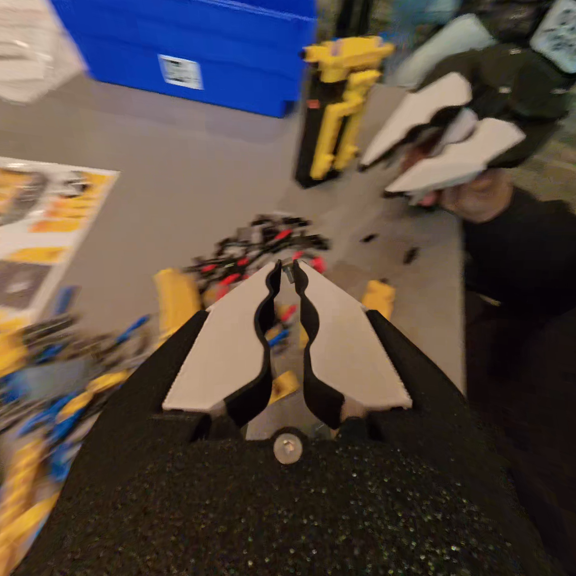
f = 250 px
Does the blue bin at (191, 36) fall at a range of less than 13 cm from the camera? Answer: No.
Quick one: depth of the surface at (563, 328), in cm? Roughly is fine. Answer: The surface at (563, 328) sits about 22 cm away.
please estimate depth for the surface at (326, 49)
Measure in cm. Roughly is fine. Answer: The depth is 19 cm.
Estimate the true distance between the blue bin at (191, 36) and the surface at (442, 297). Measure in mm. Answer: Around 388 mm.
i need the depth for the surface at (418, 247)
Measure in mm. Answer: Around 267 mm.
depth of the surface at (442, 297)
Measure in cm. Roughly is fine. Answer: Around 24 cm.
